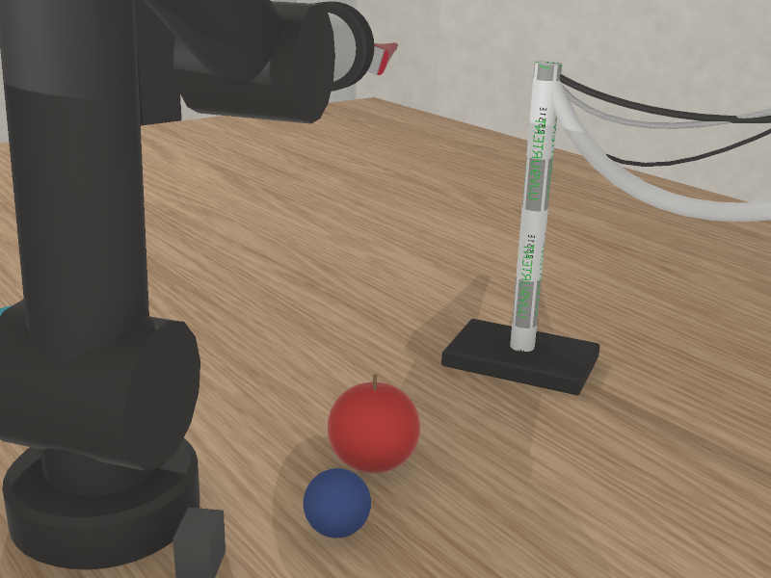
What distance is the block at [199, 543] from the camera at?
496 millimeters
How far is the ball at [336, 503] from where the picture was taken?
524 millimeters
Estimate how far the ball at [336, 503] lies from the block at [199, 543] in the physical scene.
78 millimeters
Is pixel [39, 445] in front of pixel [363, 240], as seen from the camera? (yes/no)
yes
